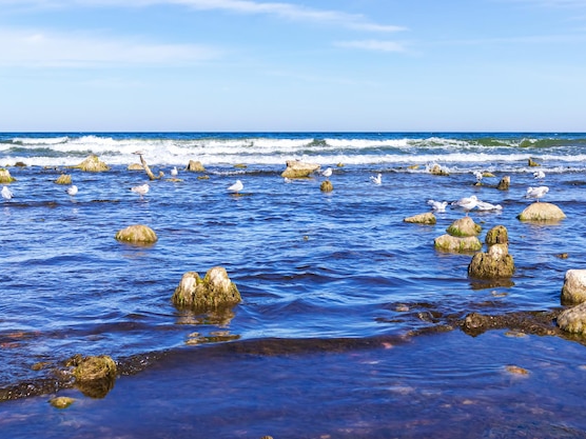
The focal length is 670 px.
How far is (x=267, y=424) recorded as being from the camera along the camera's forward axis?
533 centimetres

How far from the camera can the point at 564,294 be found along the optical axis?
9.06 meters

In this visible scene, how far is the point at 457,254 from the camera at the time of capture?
12327mm

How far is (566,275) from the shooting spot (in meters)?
9.24

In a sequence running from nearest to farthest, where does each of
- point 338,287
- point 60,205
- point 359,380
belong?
point 359,380, point 338,287, point 60,205

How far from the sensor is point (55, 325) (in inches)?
309

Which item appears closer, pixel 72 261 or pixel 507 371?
pixel 507 371

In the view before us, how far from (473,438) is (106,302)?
5.46m

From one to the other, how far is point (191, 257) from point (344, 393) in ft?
21.7

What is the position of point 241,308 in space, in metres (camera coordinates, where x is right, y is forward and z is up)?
(-0.66, 8.67, -1.16)

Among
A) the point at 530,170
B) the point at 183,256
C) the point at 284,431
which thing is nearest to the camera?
the point at 284,431

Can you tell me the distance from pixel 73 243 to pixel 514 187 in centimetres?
1820

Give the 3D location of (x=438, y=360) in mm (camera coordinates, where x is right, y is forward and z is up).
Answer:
(1485, 6808, -1437)

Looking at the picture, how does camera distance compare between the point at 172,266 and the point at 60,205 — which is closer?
the point at 172,266

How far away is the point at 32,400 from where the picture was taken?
227 inches

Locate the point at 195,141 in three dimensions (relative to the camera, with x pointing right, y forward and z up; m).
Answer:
(-9.46, 64.83, 7.57)

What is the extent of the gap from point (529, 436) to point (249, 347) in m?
3.04

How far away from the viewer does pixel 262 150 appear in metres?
56.0

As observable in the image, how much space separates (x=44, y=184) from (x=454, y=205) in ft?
51.6

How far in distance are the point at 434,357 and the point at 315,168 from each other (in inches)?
978

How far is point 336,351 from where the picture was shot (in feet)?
23.2

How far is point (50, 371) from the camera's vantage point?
636 cm

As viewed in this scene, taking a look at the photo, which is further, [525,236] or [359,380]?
[525,236]
